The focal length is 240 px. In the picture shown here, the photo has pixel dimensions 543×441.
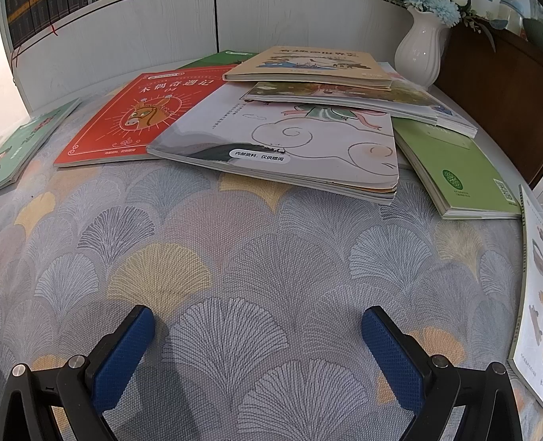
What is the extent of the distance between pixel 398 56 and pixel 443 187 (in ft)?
1.18

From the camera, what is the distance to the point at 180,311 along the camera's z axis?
93mm

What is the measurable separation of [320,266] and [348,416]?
6.9cm

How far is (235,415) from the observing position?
7.0 centimetres

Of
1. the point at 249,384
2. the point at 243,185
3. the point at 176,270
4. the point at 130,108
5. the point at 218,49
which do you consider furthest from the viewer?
the point at 218,49

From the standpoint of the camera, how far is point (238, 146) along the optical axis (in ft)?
0.46

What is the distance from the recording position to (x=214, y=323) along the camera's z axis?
92 mm

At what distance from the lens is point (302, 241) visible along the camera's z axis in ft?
0.39

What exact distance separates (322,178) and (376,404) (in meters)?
0.11

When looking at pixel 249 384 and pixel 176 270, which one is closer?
pixel 249 384

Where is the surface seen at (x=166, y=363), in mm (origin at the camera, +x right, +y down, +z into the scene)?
(-41, 56, 79)

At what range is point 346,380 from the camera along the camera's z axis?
8.0cm

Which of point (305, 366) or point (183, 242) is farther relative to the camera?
point (183, 242)

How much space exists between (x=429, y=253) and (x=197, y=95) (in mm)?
233

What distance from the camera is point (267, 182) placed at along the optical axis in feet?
0.47

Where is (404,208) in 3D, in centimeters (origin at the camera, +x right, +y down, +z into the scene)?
(8.5, -0.9, 14.1)

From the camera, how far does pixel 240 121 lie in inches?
6.27
